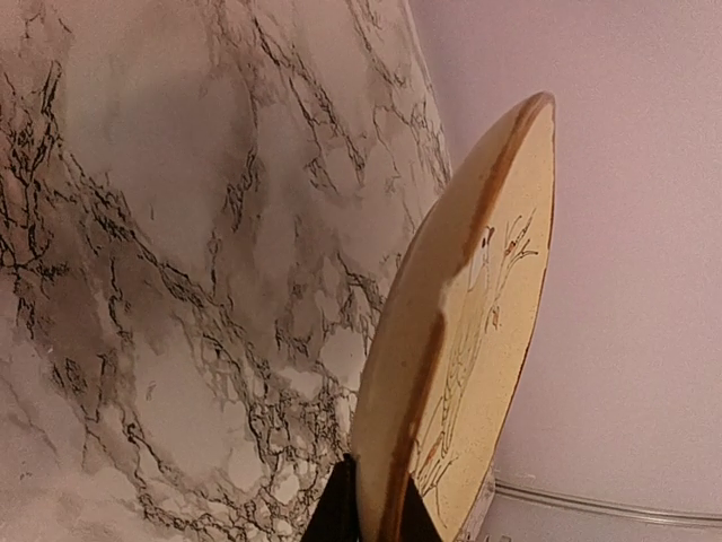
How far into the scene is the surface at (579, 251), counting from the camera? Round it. 41cm
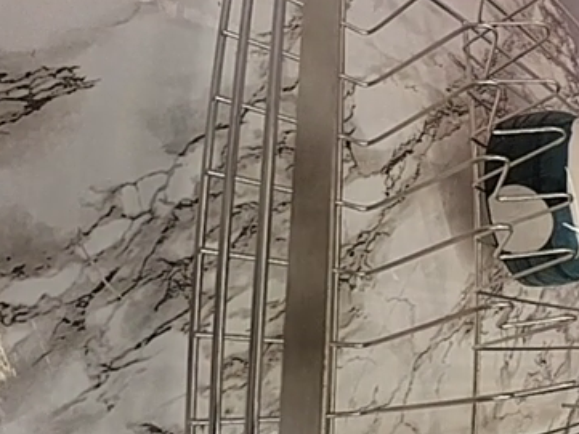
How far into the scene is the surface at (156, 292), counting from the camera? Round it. 20cm
